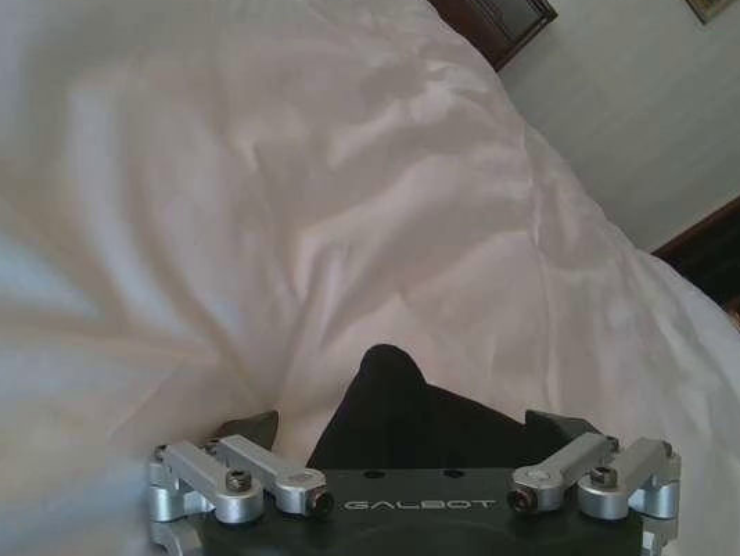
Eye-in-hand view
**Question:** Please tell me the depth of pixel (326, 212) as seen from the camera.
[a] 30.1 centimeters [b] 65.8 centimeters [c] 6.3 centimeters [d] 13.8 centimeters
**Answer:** [a] 30.1 centimeters

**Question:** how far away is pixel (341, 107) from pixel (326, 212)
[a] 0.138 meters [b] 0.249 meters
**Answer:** [a] 0.138 meters

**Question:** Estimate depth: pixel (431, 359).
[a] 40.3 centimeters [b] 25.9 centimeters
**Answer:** [b] 25.9 centimeters

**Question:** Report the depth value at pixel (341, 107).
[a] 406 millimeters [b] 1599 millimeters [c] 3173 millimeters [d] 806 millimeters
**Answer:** [a] 406 millimeters

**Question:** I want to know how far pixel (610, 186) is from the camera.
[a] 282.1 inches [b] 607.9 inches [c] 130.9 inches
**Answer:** [c] 130.9 inches

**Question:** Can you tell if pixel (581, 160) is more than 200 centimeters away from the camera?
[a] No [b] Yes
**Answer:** [b] Yes

